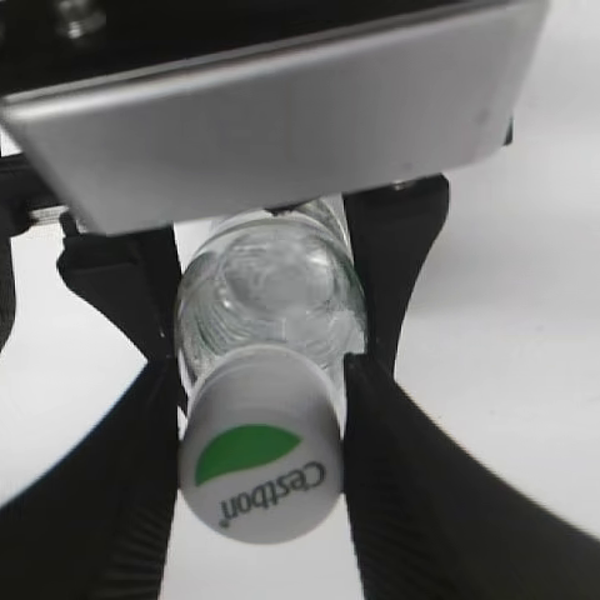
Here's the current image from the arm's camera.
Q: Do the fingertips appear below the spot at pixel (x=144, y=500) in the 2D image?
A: no
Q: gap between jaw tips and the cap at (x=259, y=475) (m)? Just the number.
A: 0.018
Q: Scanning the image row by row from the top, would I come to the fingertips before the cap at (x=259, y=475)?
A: yes
